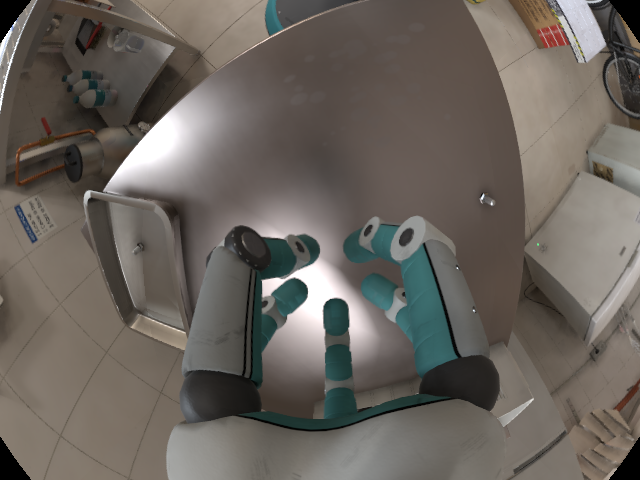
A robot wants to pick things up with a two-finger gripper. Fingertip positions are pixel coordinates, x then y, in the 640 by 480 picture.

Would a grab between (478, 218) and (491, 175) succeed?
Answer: Yes

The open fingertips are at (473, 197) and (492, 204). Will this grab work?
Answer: Yes

